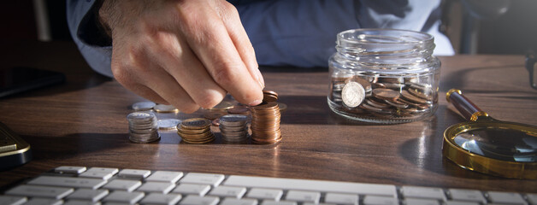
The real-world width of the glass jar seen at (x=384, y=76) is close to 8.3 cm.
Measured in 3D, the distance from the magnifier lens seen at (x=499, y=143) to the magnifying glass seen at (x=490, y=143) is 0.6 cm.
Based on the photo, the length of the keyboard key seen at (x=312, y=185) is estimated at 9.6 cm.
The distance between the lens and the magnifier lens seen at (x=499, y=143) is 44.5 cm.
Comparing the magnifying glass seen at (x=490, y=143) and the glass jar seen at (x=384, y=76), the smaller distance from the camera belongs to the magnifying glass.
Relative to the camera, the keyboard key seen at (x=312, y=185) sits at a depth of 40.1 cm.
